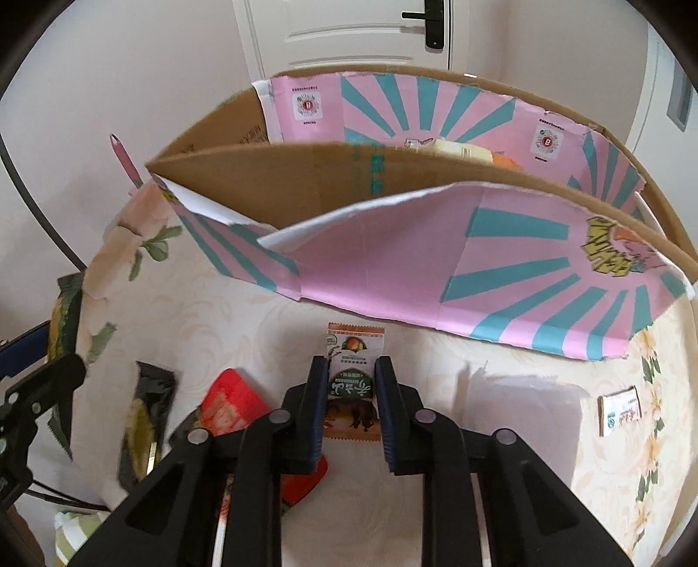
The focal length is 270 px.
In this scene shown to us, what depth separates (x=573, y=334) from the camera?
0.379 ft

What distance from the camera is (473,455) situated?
0.206ft

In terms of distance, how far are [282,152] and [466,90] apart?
0.181 metres

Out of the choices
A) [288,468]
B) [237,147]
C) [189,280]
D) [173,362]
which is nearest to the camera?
[288,468]

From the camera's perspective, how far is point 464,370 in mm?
134

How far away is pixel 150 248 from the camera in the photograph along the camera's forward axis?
0.713 ft

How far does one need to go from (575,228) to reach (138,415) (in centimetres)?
24.1

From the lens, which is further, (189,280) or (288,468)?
(189,280)

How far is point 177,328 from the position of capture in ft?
0.538

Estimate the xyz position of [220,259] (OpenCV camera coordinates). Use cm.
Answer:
(-8.8, -2.6, 16.7)

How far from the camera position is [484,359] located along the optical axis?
135 mm

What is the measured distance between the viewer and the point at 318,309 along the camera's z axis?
16.3 centimetres

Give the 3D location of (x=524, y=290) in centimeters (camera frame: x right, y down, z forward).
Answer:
(7.9, -0.3, 10.3)

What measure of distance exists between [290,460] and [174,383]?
0.122 metres

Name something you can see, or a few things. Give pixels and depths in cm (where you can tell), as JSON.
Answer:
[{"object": "small paper label", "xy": [620, 410]}, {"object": "red packet", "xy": [236, 397], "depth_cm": 12.0}, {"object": "small orange-and-white snack packet", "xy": [356, 349], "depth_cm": 12.4}, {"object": "pink-and-teal cardboard box", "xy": [502, 279], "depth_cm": 10.2}, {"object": "black packet", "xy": [144, 415], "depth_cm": 12.0}]

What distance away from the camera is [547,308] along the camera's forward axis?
0.351 ft

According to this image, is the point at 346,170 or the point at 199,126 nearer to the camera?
the point at 346,170

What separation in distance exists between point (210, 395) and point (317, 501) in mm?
78
